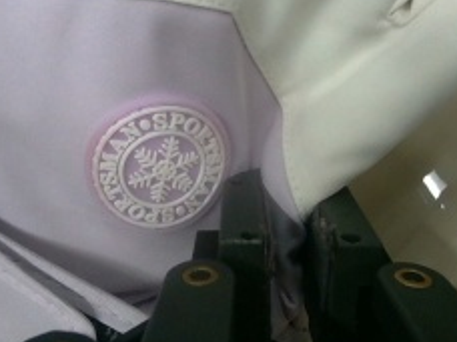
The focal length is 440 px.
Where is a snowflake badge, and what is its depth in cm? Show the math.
Pixel: (159, 155)
Endpoints: (93, 167), (225, 167)
Apparent size = 225 - 93 = 132 px
Physical size: about 2.6 cm
Distance from the camera = focal length * physical size / apparent size = 440 * 2.6 / 132 = 8.7 cm
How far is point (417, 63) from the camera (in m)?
0.080
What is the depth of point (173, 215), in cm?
8.7
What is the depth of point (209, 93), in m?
0.082
